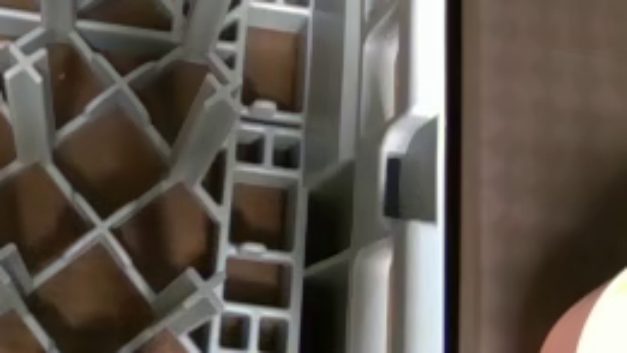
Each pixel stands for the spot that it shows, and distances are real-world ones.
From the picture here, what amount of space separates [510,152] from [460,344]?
0.082 meters

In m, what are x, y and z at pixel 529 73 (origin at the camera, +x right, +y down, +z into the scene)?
(0.088, -0.043, 0.350)

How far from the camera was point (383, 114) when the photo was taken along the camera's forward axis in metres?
0.241

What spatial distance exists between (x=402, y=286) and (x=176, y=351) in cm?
9.9

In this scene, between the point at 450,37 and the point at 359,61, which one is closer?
the point at 359,61

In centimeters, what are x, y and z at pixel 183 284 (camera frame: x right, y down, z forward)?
(-4.2, 3.5, 24.9)

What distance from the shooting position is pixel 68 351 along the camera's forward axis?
0.259 metres

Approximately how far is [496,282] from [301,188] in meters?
0.086

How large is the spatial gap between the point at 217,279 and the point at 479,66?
0.485 feet

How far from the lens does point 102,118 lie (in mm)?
285

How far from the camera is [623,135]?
0.353 metres

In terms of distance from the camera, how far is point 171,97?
0.295 m

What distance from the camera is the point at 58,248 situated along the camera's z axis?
26.7 centimetres

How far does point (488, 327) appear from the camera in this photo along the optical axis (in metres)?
0.312

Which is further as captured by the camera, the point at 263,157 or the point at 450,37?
the point at 450,37

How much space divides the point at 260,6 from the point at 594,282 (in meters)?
0.169

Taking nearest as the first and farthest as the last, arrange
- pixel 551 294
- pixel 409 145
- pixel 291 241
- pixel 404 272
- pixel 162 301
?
pixel 404 272
pixel 409 145
pixel 162 301
pixel 291 241
pixel 551 294

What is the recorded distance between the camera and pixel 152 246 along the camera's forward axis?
27.7 centimetres

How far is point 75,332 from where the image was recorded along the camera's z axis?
0.262m

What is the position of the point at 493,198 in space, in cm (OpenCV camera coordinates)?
(6.9, 0.9, 32.8)

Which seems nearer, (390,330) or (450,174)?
(390,330)

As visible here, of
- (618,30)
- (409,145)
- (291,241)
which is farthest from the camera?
(618,30)

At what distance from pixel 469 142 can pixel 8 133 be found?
0.596 feet
